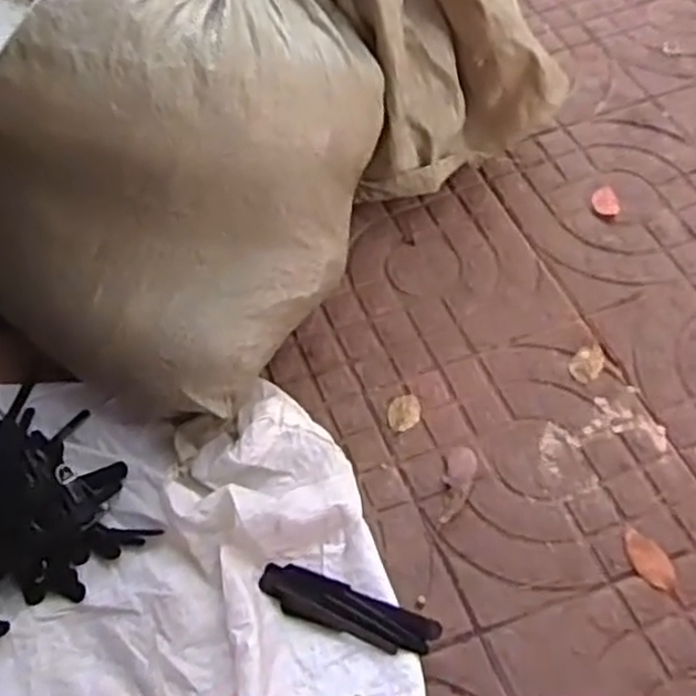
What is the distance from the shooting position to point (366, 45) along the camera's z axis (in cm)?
75.6

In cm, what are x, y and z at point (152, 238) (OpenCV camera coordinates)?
(-17.4, -9.7, 63.4)

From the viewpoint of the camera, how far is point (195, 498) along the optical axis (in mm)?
675

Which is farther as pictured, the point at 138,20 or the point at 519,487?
the point at 519,487

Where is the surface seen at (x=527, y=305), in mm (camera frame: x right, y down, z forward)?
(186, -46, 831)

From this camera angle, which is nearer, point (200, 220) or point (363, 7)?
point (200, 220)

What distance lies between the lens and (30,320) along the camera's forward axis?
0.682 metres

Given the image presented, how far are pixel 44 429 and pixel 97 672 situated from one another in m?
0.238

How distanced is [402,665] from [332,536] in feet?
0.398

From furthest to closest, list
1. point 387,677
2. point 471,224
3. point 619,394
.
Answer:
1. point 471,224
2. point 619,394
3. point 387,677

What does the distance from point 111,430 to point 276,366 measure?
18.5 cm

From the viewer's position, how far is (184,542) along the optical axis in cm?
65.7

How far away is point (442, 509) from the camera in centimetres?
71.6

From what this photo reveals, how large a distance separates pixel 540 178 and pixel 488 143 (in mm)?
74

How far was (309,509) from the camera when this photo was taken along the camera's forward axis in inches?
26.32

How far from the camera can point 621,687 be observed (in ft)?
2.117

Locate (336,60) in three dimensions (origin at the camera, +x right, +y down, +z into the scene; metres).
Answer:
(-0.013, -0.259, 0.670)

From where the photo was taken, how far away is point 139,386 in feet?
2.196

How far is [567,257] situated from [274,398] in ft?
1.209

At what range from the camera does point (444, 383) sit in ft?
2.569

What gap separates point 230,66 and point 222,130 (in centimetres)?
4.9

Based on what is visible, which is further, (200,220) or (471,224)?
(471,224)

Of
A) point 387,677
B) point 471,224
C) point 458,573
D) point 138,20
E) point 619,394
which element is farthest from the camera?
point 471,224
